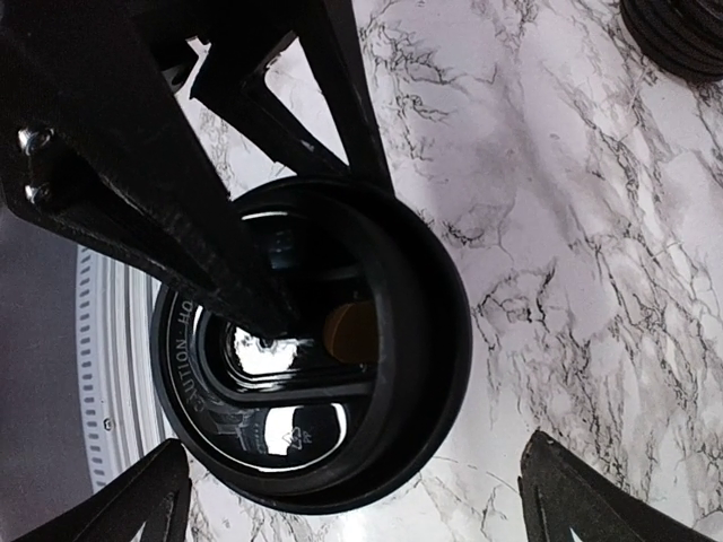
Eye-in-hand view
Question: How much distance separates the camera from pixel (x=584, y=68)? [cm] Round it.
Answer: The depth is 19 centimetres.

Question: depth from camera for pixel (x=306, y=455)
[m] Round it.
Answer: It's about 0.08 metres away.

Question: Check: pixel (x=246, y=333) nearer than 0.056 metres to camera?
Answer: no

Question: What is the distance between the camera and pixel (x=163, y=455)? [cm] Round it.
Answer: Depth: 8 centimetres.

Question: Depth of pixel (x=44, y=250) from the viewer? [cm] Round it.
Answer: The depth is 35 centimetres.

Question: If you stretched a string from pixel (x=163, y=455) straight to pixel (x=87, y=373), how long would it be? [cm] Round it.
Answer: About 28 centimetres, straight-line.

